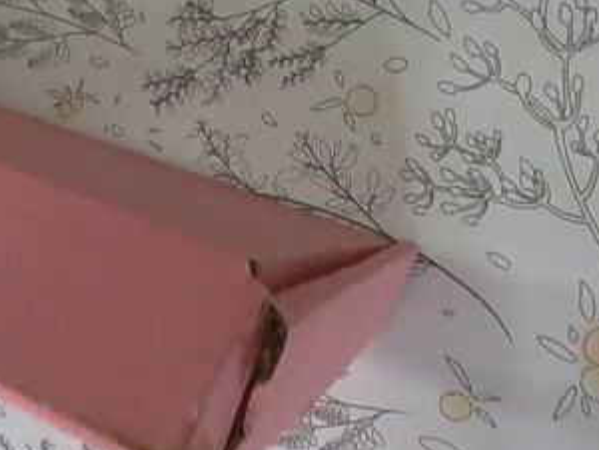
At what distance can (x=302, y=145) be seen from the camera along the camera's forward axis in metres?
0.232

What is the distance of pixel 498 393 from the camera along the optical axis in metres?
0.217

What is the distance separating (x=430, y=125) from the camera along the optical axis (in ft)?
0.734

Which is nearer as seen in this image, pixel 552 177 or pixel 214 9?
pixel 552 177

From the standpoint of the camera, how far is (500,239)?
218mm

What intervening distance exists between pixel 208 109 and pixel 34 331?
0.150 meters

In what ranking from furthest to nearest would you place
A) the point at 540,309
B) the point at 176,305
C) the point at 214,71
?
the point at 214,71 > the point at 540,309 > the point at 176,305

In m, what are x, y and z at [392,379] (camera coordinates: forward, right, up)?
(0.223, 0.026, -0.043)

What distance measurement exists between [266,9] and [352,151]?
0.167 feet

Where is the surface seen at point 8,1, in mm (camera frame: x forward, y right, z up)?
(257, -99, 76)

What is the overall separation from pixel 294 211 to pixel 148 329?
124mm

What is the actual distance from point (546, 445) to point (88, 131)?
6.46 inches

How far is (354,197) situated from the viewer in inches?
8.97

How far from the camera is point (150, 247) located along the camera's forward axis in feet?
0.325

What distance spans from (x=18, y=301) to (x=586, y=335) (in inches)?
6.30

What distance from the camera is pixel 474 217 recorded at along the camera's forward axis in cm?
22.0

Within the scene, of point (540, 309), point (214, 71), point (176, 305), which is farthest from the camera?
point (214, 71)

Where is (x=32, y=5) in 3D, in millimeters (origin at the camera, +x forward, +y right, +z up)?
(255, -90, 74)

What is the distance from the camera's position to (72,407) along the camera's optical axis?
0.093m

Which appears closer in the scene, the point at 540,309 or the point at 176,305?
the point at 176,305

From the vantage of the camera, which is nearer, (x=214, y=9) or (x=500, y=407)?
(x=500, y=407)

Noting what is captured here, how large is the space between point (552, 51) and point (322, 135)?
0.066 metres

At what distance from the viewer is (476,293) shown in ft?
0.719
